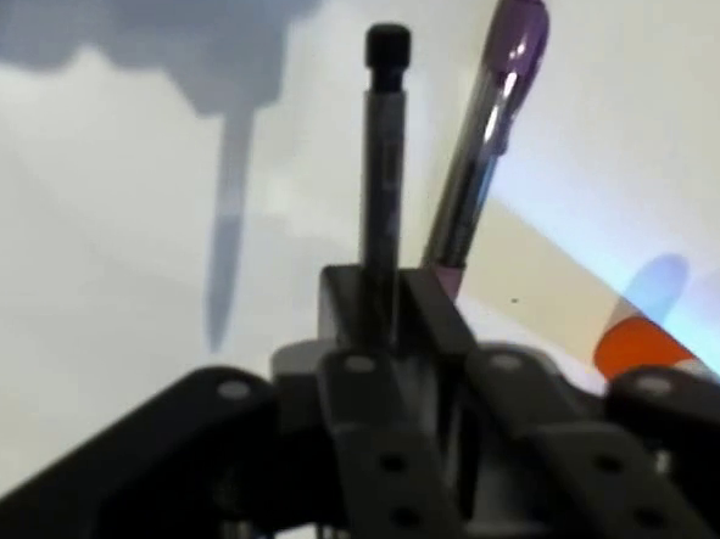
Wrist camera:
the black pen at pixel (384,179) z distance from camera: 16.1 centimetres
